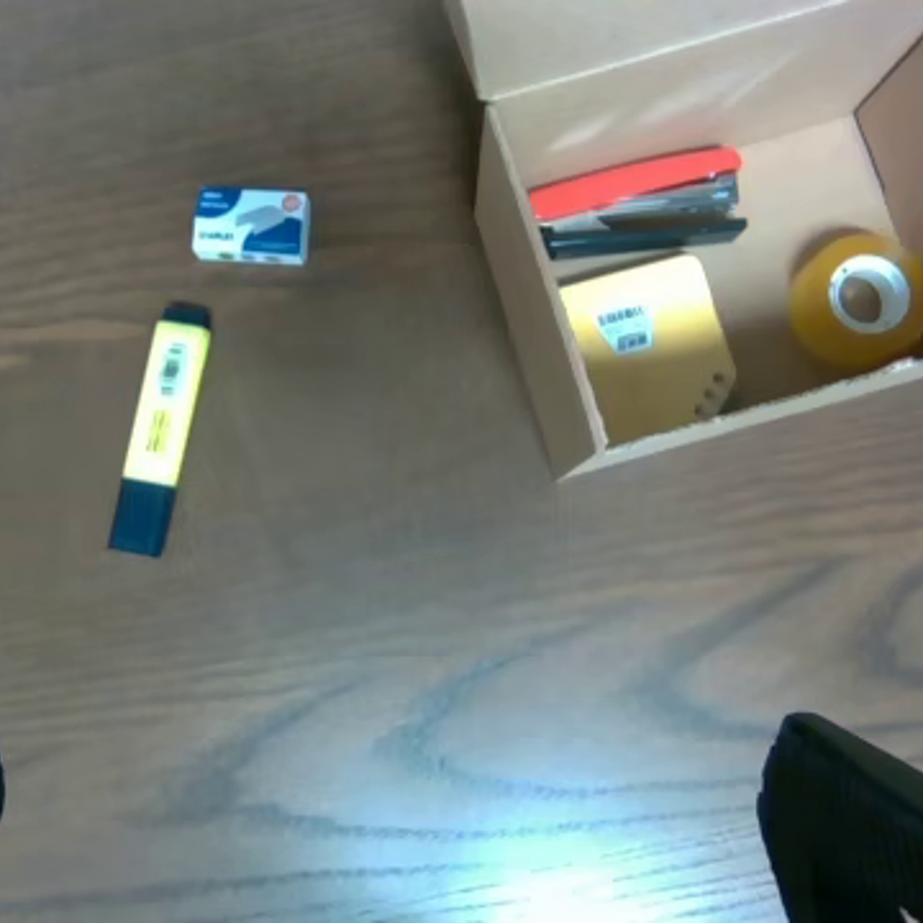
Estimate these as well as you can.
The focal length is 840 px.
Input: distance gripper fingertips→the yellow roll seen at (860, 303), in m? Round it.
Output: Something like 0.36 m.
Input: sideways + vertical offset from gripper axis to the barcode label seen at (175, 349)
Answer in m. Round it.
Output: You'd move 0.09 m left and 0.05 m down.
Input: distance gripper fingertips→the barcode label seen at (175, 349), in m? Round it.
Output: Something like 0.31 m.
